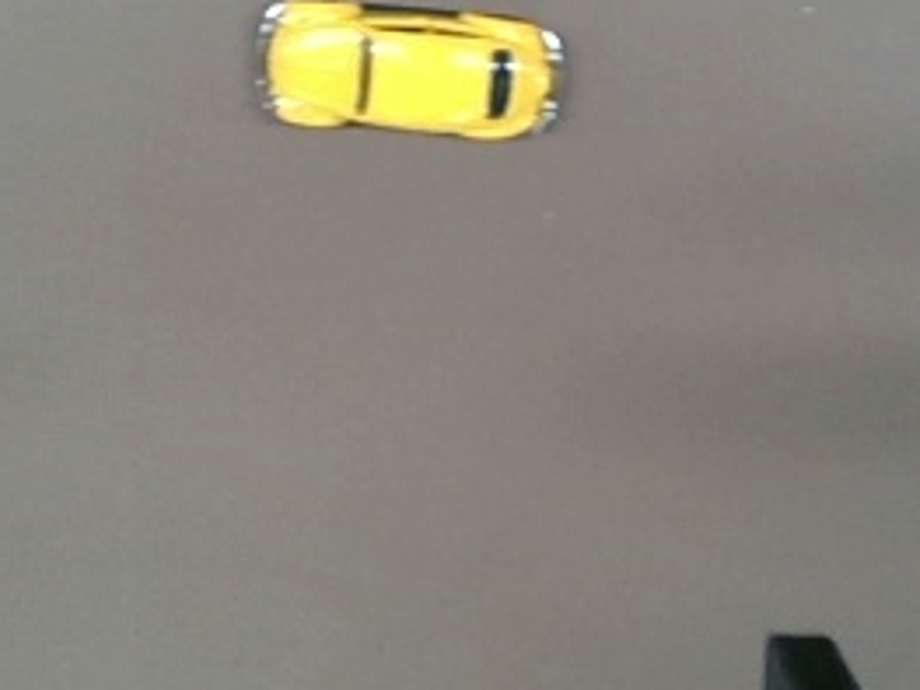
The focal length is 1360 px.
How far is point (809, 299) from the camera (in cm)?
54.7
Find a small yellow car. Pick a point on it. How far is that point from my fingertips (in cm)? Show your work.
Where the fingertips would meet: pixel (377, 663), depth ≈ 16.4 cm
Small yellow car: pixel (337, 61), depth ≈ 49.6 cm
Forward = object depth − fingertip depth = 49.6 − 16.4 = 33.2 cm
Right of the fingertips ≈ -3.6 cm
Down from the fingertips ≈ -9.9 cm
Total distance = √(forward² + right² + down²) = √(33.2² + (-3.6)² + (-9.9)²) = 34.8 cm
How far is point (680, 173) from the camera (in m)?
0.537
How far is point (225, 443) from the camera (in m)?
0.555
